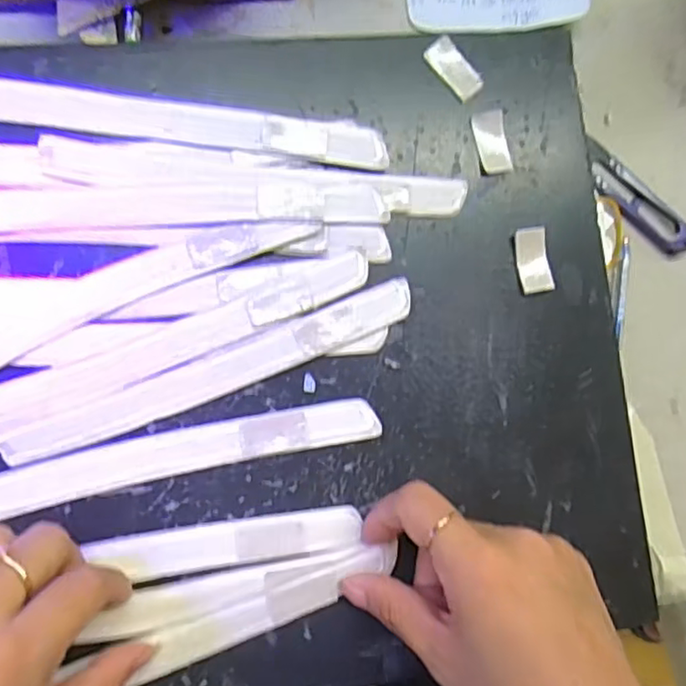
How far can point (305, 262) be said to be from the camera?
0.30 metres

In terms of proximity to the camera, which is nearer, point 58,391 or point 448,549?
point 448,549

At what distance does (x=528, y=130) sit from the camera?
32.1 cm

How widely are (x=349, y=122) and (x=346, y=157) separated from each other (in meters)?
0.02

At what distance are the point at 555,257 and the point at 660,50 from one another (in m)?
0.17

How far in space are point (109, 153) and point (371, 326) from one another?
141mm

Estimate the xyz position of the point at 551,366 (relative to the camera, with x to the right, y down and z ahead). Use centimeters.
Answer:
(10.3, 1.2, 31.7)

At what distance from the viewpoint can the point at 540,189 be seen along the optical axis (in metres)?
0.32

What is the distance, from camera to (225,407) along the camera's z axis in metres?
0.29

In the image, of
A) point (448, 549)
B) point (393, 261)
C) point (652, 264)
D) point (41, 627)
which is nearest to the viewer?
point (41, 627)

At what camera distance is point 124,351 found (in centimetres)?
28.6

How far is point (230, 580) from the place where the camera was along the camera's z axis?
286 mm

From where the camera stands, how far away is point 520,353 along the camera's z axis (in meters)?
0.31

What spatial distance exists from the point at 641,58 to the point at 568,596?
0.31 meters

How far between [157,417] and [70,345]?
49 millimetres

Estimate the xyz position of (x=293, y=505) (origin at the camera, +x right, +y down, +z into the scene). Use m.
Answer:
(-0.023, 0.075, 0.296)

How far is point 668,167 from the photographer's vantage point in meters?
0.38

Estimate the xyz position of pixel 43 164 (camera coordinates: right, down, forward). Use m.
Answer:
(-0.132, -0.079, 0.283)

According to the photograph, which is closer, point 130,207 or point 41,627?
point 41,627

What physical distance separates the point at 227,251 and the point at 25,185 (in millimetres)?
91

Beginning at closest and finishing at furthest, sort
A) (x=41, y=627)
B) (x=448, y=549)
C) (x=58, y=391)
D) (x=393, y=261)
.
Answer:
(x=41, y=627), (x=448, y=549), (x=58, y=391), (x=393, y=261)

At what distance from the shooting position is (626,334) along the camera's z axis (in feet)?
1.21

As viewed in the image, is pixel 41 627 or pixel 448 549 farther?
pixel 448 549
